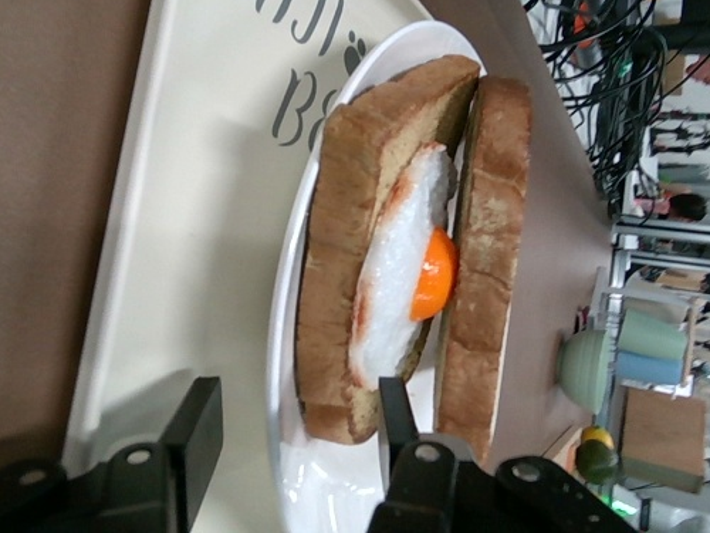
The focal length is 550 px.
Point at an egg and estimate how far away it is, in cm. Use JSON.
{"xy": [412, 216], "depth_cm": 17.2}
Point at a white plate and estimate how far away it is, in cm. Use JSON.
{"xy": [327, 482], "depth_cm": 20.4}
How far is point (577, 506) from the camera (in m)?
0.096
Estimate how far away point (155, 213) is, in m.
0.148
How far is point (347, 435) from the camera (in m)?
0.181
